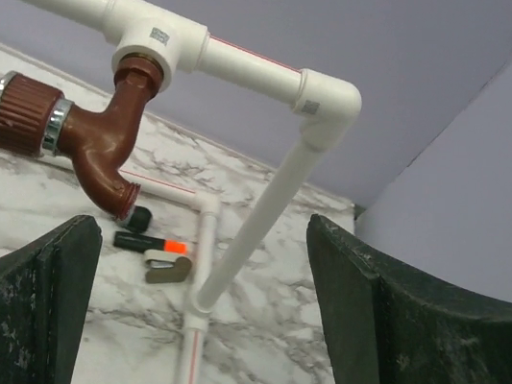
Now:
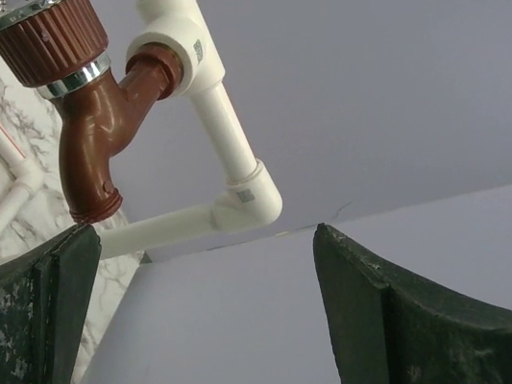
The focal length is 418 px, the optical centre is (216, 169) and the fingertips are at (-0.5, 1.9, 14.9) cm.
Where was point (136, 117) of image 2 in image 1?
[127, 123]
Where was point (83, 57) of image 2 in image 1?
[43, 111]
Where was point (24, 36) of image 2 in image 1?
[3, 128]
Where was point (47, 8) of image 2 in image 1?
out of view
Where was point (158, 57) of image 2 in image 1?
[127, 67]
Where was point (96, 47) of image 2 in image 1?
[48, 98]
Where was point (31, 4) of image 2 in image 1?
out of view
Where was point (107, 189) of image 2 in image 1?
[118, 187]
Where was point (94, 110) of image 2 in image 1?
[85, 140]
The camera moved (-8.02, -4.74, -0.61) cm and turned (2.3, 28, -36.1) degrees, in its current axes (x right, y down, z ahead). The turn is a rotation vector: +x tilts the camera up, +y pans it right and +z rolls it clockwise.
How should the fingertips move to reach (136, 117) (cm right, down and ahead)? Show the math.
In image 1: (127, 123)
Lens distortion: small
Corrected for the turn = (127, 123) rotated by (-2.3, -28, 36.1) degrees = (-60, 4)
Parallax in x = -60 − 136 = -196 px
Pixels from centre = -60 − 216 = -276 px
Depth = (focal length × move right − pixels from centre × move ahead) / parallax = (418 × (-8.02) − (-276) × (-0.61)) / (-196) = (-3352.36 − 168.36) / (-196) = -3520.72 / (-196) = 18.0 cm
Right of the camera = (x − centre x) × depth / focal length = (136 − 216) × 18.0 / 418 = -3.4 cm
Down from the camera = (y − centre y) × depth / focal length = (117 − 169) × 18.0 / 418 = -2.2 cm
Offset = (right, down, depth) − fingertips = (-3.4, -2.2, 18.0) − (-0.5, 1.9, 14.9) = (-2.9, -4.1, 3.1) cm
Between the fingers? no
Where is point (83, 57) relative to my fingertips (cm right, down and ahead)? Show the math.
In image 1: (43, 111)
Lens distortion: small
Corrected for the turn = (43, 111) rotated by (-2.3, -28, 36.1) degrees = (-161, -93)
Parallax in x = -161 − 83 = -244 px
Pixels from centre = -161 − 216 = -377 px
Depth = (focal length × move right − pixels from centre × move ahead) / parallax = (418 × (-8.02) − (-377) × (-0.61)) / (-244) = (-3352.36 − 229.97) / (-244) = -3582.33 / (-244) = 14.7 cm
Right of the camera = (x − centre x) × depth / focal length = (83 − 216) × 14.7 / 418 = -4.7 cm
Down from the camera = (y − centre y) × depth / focal length = (57 − 169) × 14.7 / 418 = -3.9 cm
Offset = (right, down, depth) − fingertips = (-4.7, -3.9, 14.7) − (-0.5, 1.9, 14.9) = (-4.2, -5.8, -0.2) cm
Between the fingers? no
